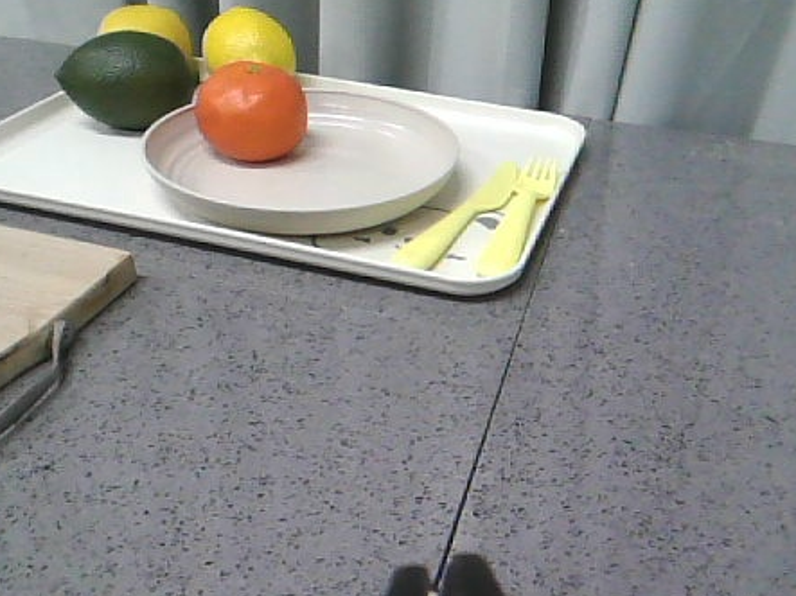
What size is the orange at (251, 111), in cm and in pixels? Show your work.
True span ~ 7.0 cm
Edge pixels: (194, 111), (306, 111)
Span in the image = 306 - 194 = 112 px
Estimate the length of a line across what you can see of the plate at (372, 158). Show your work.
True span ~ 19.2 cm
Edge pixels: (146, 162), (455, 162)
Span in the image = 455 - 146 = 309 px
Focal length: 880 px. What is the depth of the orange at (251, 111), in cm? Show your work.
Depth = focal length * true span / span in the image = 880 * 7.0 / 112 = 55.0 cm
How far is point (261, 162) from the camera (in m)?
0.597
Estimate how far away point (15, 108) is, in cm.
66.4
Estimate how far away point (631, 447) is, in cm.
38.6
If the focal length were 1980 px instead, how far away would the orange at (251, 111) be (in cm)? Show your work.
Depth = focal length * true span / span in the image = 1980 * 7.0 / 112 = 123.8 cm
